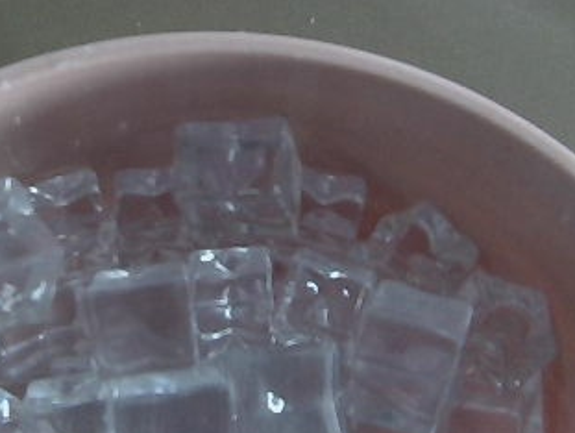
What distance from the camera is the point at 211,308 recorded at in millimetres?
186

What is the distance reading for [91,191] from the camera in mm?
189

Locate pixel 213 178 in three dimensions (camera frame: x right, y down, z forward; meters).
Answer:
(-0.016, -0.008, 0.186)

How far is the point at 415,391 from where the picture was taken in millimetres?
189

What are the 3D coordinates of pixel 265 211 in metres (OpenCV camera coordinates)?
(-0.005, -0.001, 0.189)

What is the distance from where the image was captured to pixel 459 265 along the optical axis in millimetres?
196

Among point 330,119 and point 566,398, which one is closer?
point 330,119

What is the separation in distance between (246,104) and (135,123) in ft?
0.08

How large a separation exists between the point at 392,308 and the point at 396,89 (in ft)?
0.18

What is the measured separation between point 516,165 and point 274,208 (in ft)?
0.18

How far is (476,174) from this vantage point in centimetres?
17.1

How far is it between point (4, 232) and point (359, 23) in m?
0.12

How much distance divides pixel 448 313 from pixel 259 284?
0.04 metres

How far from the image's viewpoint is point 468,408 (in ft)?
0.64

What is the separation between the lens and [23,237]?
178 millimetres

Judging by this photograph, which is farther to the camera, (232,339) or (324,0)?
(324,0)

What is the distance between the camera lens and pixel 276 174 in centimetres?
18.5

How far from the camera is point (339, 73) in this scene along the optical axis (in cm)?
14.8

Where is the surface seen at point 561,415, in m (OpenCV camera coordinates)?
(0.061, 0.044, 0.203)

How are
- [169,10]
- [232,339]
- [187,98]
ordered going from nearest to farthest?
1. [187,98]
2. [232,339]
3. [169,10]

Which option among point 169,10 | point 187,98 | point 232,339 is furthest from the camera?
point 169,10

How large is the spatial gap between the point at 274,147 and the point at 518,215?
0.05 meters

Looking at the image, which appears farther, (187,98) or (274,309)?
(274,309)
